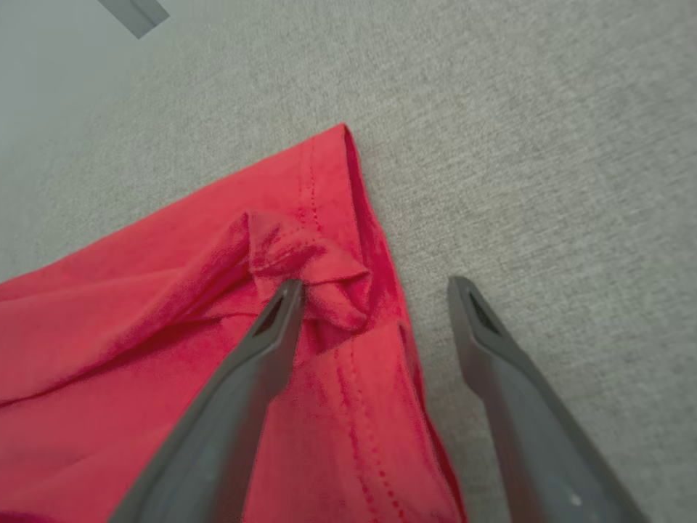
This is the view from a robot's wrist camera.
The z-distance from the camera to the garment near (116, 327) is 13.5 centimeters.
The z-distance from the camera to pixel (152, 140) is 20.4 centimeters.
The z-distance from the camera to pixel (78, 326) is 14.8 centimeters.
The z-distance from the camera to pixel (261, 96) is 17.5 centimeters.
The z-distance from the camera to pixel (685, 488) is 7.4 centimeters.
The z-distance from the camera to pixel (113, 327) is 14.1 centimeters.
